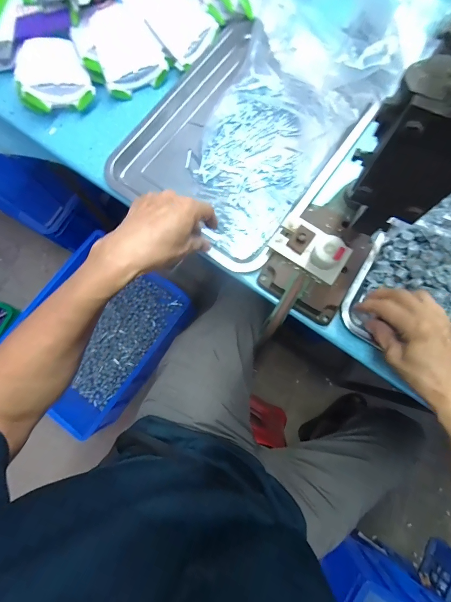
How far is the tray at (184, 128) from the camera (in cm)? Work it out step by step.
Endpoints: (232, 22), (247, 273)
True size ≈ 38.7 cm
Apparent size = √((247 - 232)² + (273 - 22)²) = 251 px
Focal length ≈ 310 px
Depth = focal length × true size / apparent size = 310 × 38.7 / 251 = 47.8 cm
